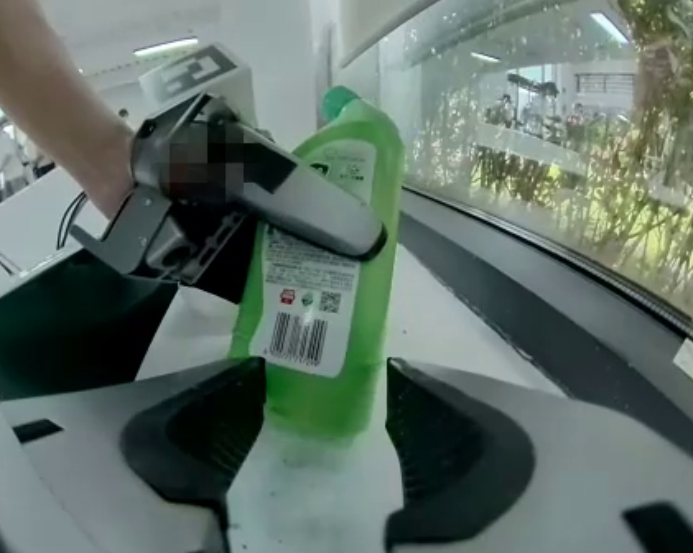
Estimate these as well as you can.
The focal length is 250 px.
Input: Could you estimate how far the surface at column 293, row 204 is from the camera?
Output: 94 millimeters
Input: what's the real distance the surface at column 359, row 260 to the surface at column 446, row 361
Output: 161 millimeters
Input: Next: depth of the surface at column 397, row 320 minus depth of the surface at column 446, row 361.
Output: 52 millimeters
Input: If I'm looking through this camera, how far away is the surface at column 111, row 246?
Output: 96 millimeters
